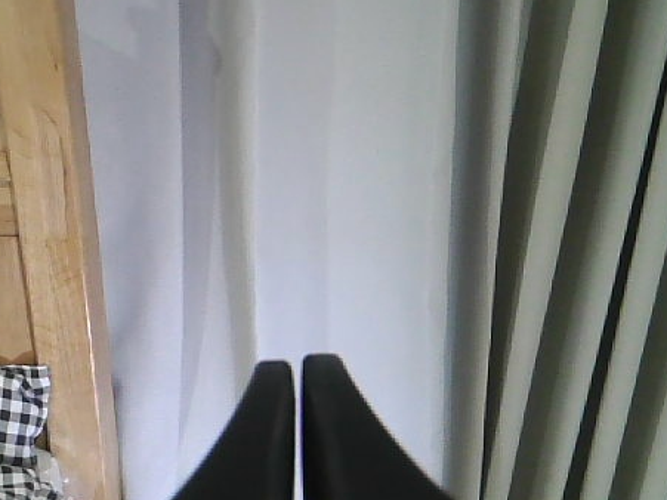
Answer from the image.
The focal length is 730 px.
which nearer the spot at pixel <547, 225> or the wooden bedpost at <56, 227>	the wooden bedpost at <56, 227>
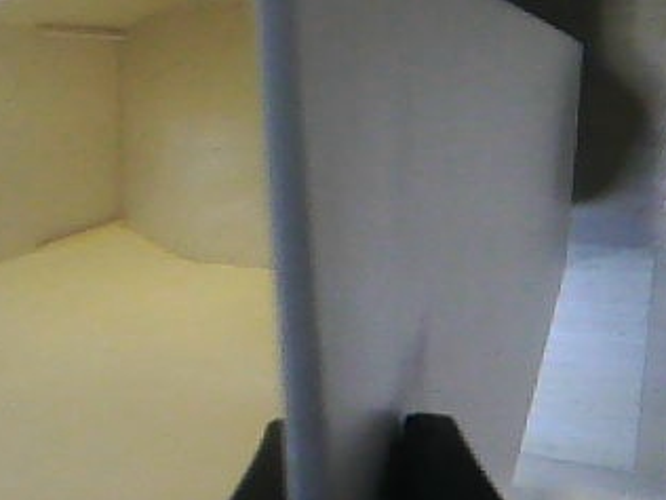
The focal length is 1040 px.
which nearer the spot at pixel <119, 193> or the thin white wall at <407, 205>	the thin white wall at <407, 205>
